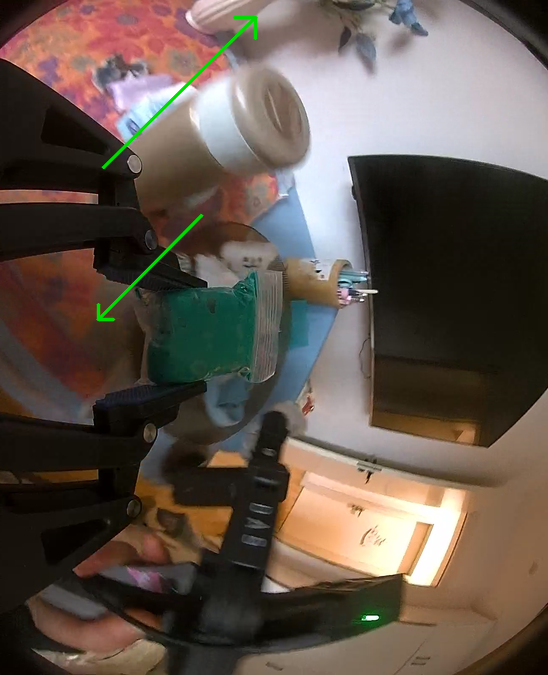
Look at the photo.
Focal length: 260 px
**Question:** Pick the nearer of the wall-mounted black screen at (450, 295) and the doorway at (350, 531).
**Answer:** the wall-mounted black screen

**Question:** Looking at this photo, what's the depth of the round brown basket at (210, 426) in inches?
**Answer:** 12.2 inches

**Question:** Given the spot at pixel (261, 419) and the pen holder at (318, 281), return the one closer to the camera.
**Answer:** the spot at pixel (261, 419)

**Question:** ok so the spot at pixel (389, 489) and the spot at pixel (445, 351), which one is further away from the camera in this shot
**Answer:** the spot at pixel (389, 489)

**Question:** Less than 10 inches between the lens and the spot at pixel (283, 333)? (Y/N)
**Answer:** N

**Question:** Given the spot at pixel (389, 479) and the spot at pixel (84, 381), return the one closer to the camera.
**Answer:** the spot at pixel (84, 381)

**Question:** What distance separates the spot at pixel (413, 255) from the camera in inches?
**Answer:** 14.6 inches

